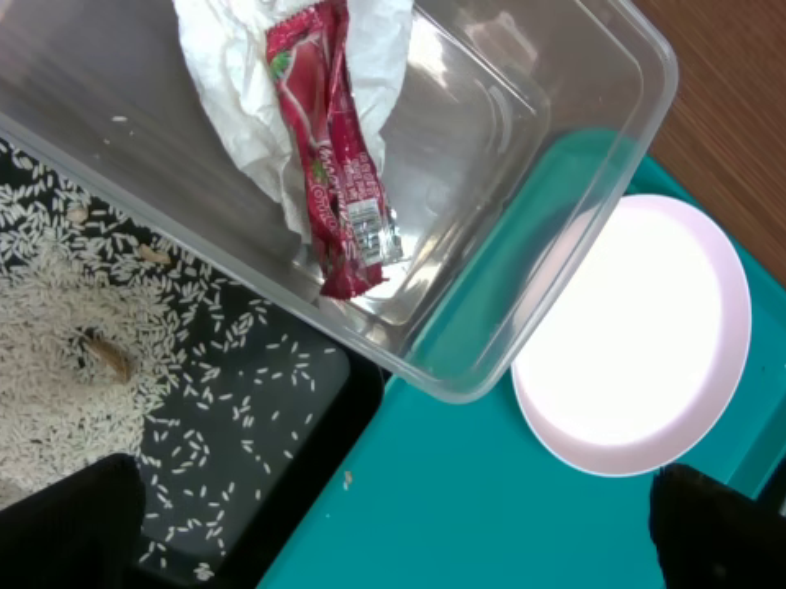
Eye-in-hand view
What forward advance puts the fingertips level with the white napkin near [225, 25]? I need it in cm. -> 19.6cm
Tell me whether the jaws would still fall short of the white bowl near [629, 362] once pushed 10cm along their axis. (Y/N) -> Y
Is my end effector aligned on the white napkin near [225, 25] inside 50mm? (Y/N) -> N
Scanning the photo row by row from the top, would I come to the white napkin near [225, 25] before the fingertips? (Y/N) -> Y
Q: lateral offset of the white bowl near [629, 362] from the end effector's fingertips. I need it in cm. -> right: 15.9cm
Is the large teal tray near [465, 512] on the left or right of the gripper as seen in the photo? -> right
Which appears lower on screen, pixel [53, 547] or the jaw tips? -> pixel [53, 547]
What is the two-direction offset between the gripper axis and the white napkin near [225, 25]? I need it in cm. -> left: 7.9cm / up: 7.7cm
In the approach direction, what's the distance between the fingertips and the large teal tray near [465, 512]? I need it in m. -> 0.179m
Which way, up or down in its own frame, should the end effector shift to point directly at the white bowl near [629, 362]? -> down
